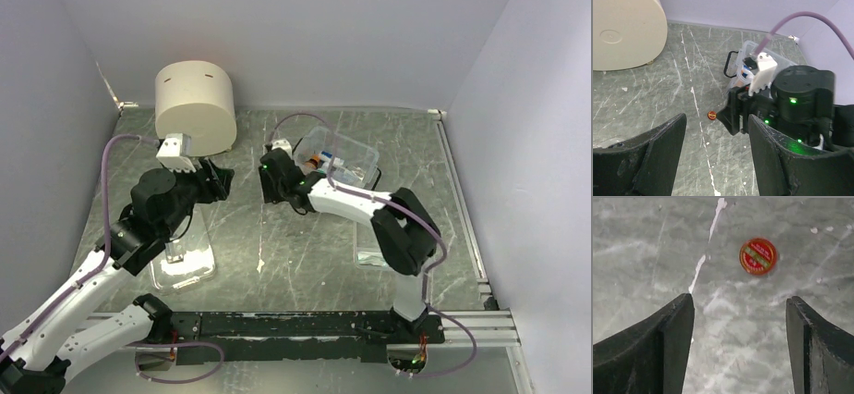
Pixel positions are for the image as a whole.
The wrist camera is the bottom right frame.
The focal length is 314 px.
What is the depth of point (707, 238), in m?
0.227
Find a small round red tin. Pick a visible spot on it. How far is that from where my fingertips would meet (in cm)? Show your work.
Where the fingertips would meet: at (745, 298), depth ~ 14.9 cm
Small round red tin: at (758, 256), depth ~ 21.7 cm
Ahead = object depth - fingertip depth = 21.7 - 14.9 = 6.8 cm
Right of the fingertips ~ 0.7 cm
Down from the fingertips ~ -2.1 cm
Total distance = sqrt(ahead**2 + right**2 + down**2) = sqrt(6.8**2 + 0.7**2 + (-2.1)**2) = 7.2 cm
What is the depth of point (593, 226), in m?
0.236
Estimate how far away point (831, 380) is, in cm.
6.7
